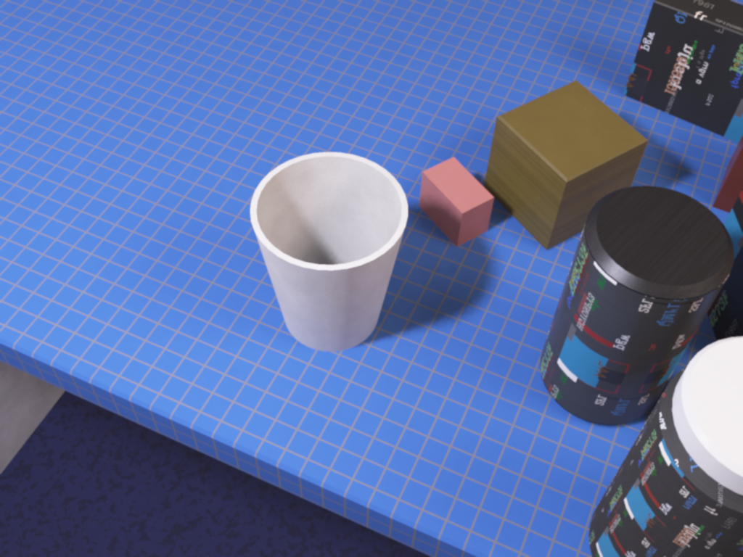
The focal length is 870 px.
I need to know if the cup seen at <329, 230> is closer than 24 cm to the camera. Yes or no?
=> No.
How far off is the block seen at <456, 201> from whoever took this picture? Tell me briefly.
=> The depth is 52.0 cm.
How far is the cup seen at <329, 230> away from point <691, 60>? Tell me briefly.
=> 27.6 cm or so.
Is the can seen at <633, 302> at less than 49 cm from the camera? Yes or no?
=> Yes.
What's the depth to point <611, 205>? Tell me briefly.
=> Maybe 39.8 cm.
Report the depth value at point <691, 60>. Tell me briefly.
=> 57.9 cm.
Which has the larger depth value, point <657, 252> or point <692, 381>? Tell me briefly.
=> Point <657, 252>, it's more distant.
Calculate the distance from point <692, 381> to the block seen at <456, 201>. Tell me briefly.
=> Somewhere around 23.0 cm.
